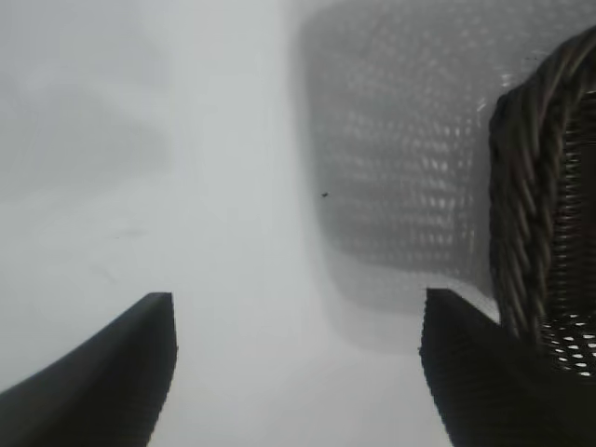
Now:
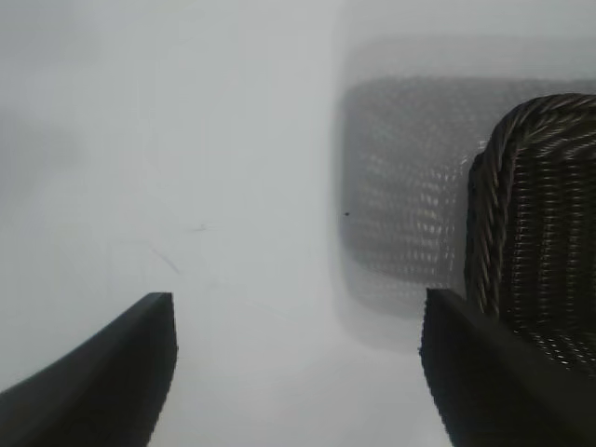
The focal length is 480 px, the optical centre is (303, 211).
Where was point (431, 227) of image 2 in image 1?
[441, 201]
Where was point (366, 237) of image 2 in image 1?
[353, 222]
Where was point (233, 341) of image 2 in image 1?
[204, 361]
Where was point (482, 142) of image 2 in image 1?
[507, 77]
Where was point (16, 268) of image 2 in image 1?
out of view
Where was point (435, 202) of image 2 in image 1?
[443, 167]
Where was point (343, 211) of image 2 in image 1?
[319, 192]
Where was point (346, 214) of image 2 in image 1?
[324, 195]
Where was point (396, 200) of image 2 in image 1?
[389, 170]
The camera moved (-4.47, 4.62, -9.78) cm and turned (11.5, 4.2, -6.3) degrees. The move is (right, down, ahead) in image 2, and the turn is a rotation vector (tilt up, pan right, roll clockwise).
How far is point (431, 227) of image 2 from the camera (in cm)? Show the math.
Same point in image 1: (441, 201)
Lens distortion: small
Corrected for the turn = (441, 201) rotated by (-11.5, -4.2, 6.3) degrees = (401, 311)
Shift in y = 311 - 227 = 84 px
Pixels from centre = 311 - 211 = 100 px
Depth = (focal length * move down - pixels from centre * move ahead) / shift = (480 * 4.62 - 100 * (-9.78)) / 84 = (2217.6 - (-978)) / 84 = 3195.6 / 84 = 38.0 cm
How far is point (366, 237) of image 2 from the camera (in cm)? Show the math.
Same point in image 1: (353, 222)
Lens distortion: small
Corrected for the turn = (353, 222) rotated by (-11.5, -4.2, 6.3) degrees = (312, 323)
Shift in y = 323 - 237 = 86 px
Pixels from centre = 323 - 211 = 112 px
Depth = (focal length * move down - pixels from centre * move ahead) / shift = (480 * 4.62 - 112 * (-9.78)) / 86 = (2217.6 - (-1095.36)) / 86 = 3312.96 / 86 = 38.5 cm
